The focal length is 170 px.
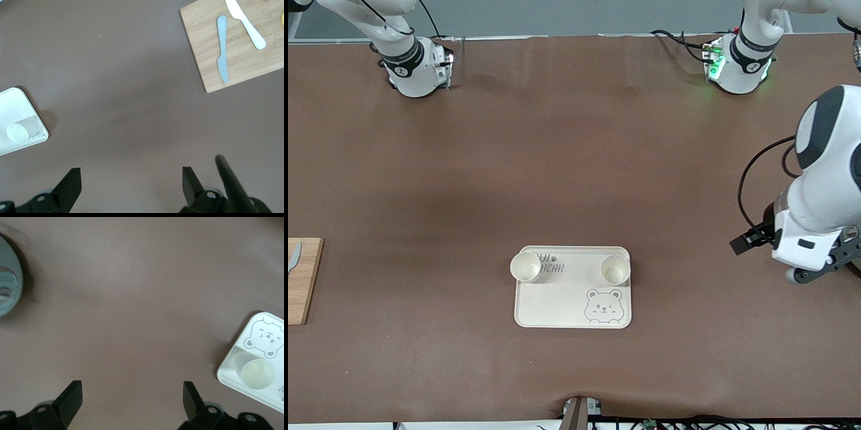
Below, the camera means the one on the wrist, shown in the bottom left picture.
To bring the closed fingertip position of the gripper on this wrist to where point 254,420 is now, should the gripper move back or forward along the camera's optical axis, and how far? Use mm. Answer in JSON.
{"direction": "back", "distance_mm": 73}

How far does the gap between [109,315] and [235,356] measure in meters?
0.358

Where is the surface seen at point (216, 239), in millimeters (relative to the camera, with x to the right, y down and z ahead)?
(179, -210, 416)

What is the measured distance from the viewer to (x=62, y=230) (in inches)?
17.71

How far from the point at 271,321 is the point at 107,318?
0.432 metres

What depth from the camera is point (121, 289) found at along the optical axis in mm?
464

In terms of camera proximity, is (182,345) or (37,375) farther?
(37,375)

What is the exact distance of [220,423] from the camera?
0.095 meters

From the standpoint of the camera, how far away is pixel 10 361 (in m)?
0.544

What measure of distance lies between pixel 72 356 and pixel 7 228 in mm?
392

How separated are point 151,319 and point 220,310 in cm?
18.3

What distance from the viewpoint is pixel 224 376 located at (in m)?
0.470

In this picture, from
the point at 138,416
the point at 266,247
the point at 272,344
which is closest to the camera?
the point at 266,247

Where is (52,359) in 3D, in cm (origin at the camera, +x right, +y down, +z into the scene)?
(-28.1, 10.4, 52.6)

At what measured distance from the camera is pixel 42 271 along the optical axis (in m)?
0.477

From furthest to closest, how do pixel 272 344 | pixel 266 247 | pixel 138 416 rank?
pixel 138 416 > pixel 272 344 > pixel 266 247

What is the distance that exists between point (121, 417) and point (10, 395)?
38.0 centimetres

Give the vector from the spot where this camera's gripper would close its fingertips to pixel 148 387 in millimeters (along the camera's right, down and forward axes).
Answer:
(24, 121, 347)

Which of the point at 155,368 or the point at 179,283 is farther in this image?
the point at 155,368

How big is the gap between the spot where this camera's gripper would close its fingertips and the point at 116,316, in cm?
33.3

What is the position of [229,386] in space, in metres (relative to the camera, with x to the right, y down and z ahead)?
(0.238, 0.169, 0.470)

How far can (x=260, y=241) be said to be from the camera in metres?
0.408

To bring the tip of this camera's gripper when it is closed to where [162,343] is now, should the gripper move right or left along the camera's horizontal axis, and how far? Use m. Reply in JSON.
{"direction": "right", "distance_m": 0.065}

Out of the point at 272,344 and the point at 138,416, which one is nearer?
the point at 272,344

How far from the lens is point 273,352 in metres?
0.452

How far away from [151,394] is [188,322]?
0.241m

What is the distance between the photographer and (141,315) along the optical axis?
47.2cm
